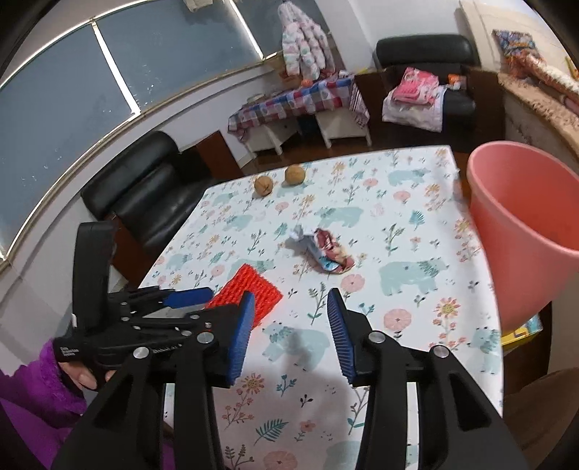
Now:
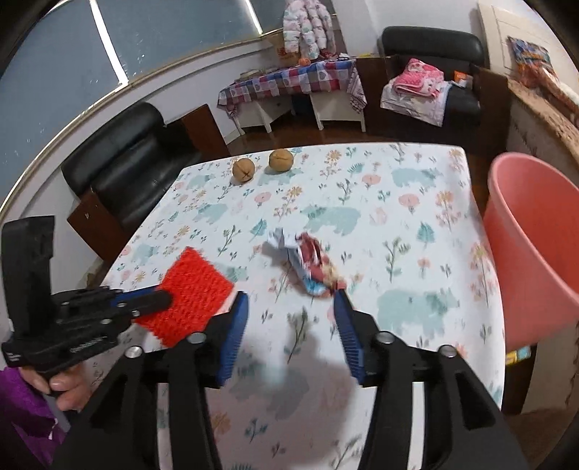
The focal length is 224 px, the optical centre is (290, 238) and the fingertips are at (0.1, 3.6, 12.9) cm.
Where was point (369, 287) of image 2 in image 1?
[372, 262]
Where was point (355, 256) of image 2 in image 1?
[360, 241]
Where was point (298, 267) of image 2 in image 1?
[315, 251]
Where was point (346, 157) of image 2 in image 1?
[349, 166]
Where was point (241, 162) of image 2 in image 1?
[261, 179]
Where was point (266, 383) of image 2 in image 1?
[294, 343]
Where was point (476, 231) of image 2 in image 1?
[459, 211]
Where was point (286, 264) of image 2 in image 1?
[305, 253]
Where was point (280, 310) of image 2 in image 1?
[303, 286]
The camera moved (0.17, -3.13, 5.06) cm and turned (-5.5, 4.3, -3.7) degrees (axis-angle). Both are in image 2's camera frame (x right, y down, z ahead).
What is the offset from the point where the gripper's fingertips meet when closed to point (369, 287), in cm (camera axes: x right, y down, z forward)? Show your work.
Same point in image 1: (372, 262)
Lens distortion: small
Without the rotation = (372, 262) rotated by (5.5, -4.3, 3.7) degrees = (352, 245)
Parallax in y = 245 - 287 = -42 px
Pixels from centre = 245 - 238 = 7 px
Depth = (focal length * move down - pixels from centre * move ahead) / parallax = (224 * (-3.13) - 7 * 5.06) / (-42) = (-701.12 - 35.42) / (-42) = -736.54 / (-42) = 17.5 cm
Right of the camera ≈ 6.6 cm
Down from the camera ≈ 4.1 cm
From the fingertips = (right, down, depth) - fingertips = (6.6, 4.1, 17.5) - (0.1, 3.6, 12.9) = (6.5, 0.5, 4.6) cm
Would closing now pinch that exact spot? no
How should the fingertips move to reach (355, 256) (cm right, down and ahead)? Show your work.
Same point in image 1: (360, 241)
Lens distortion: small
Without the rotation = (360, 241) rotated by (5.5, -4.3, 3.7) degrees = (342, 224)
Parallax in y = 224 - 256 = -32 px
Pixels from centre = 224 - 238 = -14 px
Depth = (focal length * move down - pixels from centre * move ahead) / parallax = (224 * (-3.13) - (-14) * 5.06) / (-32) = (-701.12 - (-70.84)) / (-32) = -630.28 / (-32) = 19.7 cm
Right of the camera ≈ 5.9 cm
Down from the camera ≈ 1.7 cm
From the fingertips = (right, down, depth) - fingertips = (5.9, 1.7, 19.7) - (0.1, 3.6, 12.9) = (5.8, -1.9, 6.8) cm
Would closing now pinch that exact spot? no
